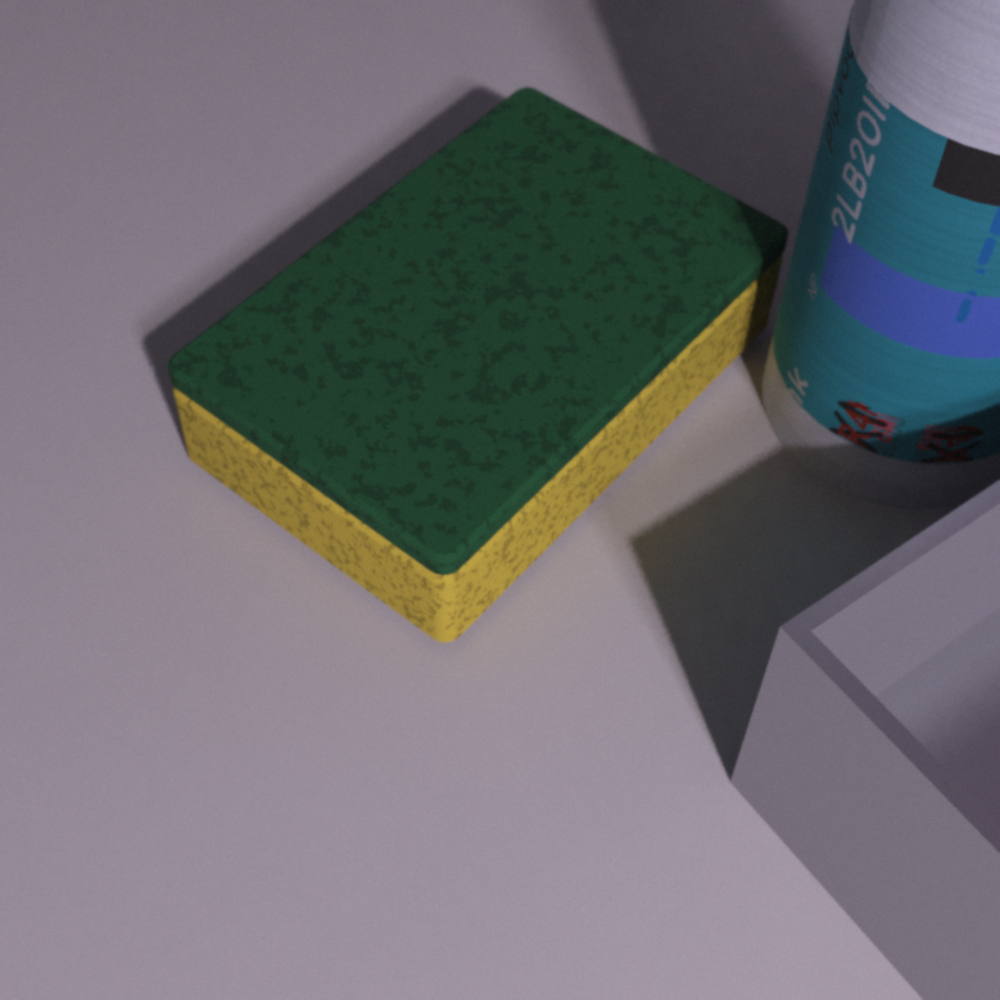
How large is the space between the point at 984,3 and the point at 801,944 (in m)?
0.15

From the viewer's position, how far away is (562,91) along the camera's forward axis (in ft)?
1.25

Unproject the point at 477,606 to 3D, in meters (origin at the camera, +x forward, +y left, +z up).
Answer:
(0.283, 0.004, -0.020)

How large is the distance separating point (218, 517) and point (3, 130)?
0.430 feet

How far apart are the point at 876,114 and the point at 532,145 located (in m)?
0.10

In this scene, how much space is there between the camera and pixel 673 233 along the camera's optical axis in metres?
0.31

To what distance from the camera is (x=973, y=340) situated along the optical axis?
0.27 m

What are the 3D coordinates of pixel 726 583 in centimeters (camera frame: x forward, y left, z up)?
(29.5, -4.4, -1.6)

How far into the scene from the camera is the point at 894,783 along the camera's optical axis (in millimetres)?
222

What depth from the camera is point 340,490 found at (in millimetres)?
270

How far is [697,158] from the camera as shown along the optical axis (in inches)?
14.47

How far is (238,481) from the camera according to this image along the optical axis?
29.8 centimetres

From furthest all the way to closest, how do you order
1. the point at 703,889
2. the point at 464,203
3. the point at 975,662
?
the point at 464,203 > the point at 975,662 > the point at 703,889

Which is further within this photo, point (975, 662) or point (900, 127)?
point (975, 662)

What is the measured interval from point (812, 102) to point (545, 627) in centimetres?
16.9

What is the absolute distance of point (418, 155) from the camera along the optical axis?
1.202 feet

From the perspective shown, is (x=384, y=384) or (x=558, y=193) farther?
(x=558, y=193)

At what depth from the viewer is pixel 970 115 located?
0.23 meters

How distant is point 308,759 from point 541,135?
0.14 m

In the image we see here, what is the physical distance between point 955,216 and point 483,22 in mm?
187

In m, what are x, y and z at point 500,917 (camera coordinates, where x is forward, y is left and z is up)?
(0.255, 0.000, -0.070)

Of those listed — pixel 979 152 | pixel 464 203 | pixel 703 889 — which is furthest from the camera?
pixel 464 203
